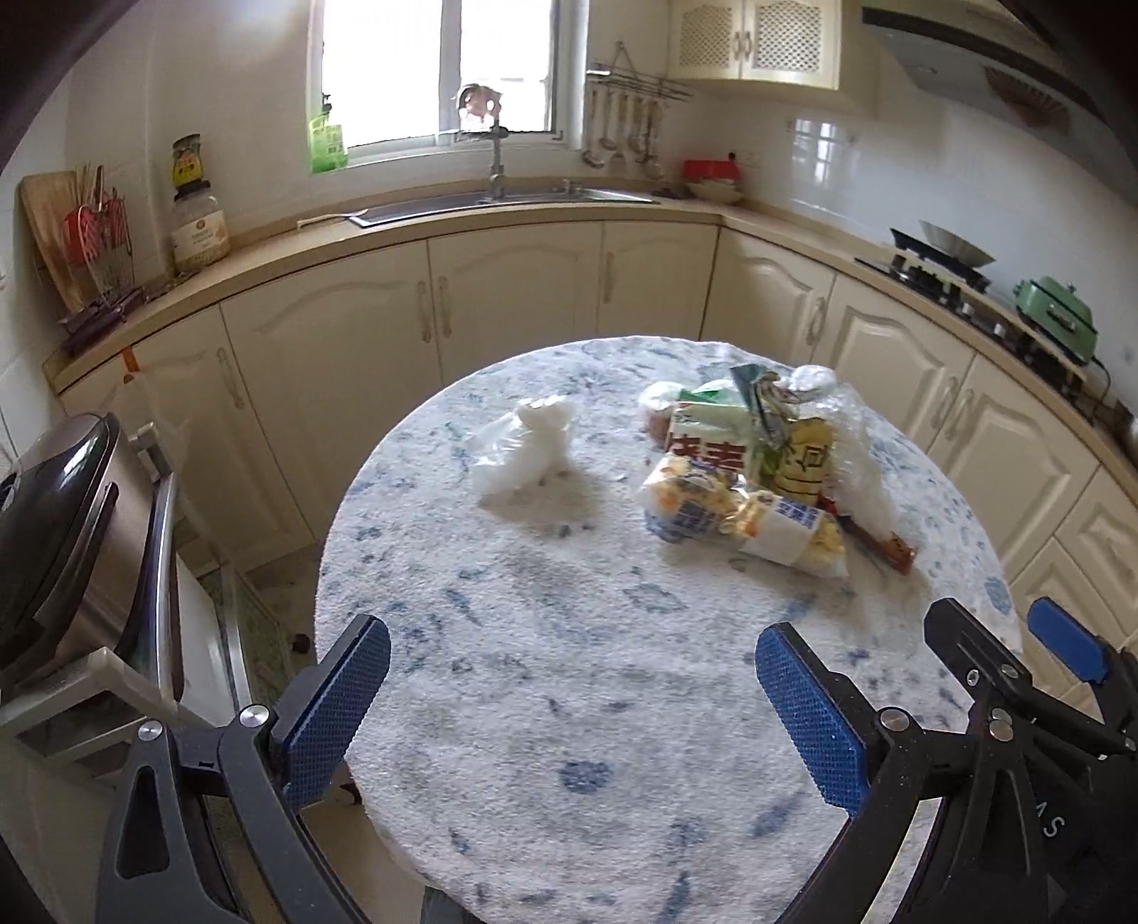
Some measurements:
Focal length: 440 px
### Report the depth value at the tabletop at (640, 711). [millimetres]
Looks like 222 millimetres.

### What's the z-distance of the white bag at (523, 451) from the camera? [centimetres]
About 32.9 centimetres from the camera.

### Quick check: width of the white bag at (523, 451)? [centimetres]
Best guess: 8.5 centimetres.

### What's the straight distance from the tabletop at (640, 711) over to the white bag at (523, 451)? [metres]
Best guess: 0.200 metres.

